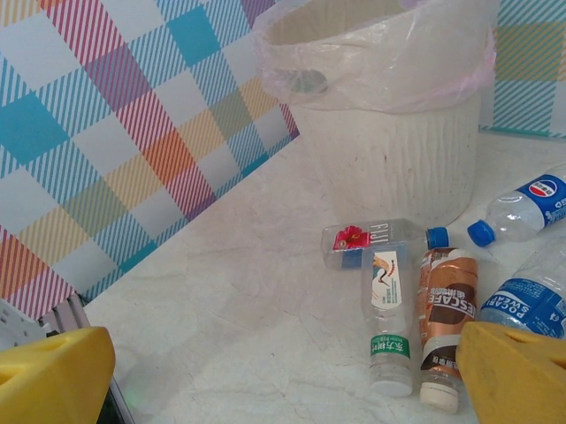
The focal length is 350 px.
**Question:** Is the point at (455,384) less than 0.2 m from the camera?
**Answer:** nope

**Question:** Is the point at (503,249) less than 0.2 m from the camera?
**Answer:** nope

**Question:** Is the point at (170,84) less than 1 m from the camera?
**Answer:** yep

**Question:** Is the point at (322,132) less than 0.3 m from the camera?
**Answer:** nope

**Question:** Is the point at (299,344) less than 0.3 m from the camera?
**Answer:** nope

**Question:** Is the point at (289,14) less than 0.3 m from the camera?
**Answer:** nope

